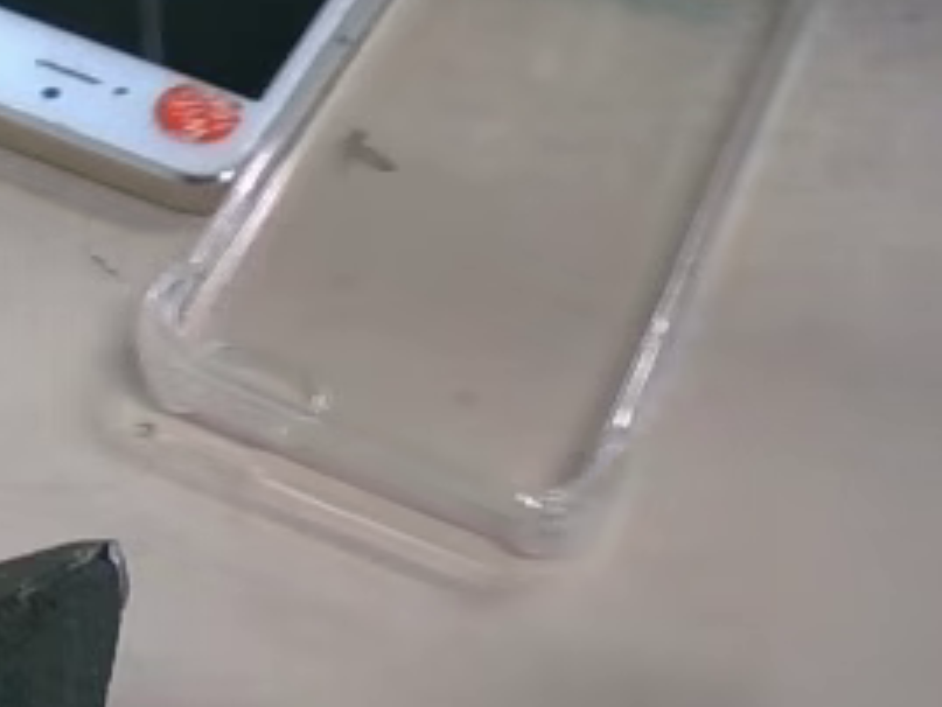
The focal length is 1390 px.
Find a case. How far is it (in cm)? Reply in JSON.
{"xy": [432, 306], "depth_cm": 16.7}
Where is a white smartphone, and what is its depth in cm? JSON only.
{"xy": [127, 12], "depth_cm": 18.1}
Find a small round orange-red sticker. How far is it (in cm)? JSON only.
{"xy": [190, 113], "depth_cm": 17.4}
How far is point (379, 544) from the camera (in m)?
0.15
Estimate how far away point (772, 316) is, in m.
0.17
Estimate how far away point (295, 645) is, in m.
0.14
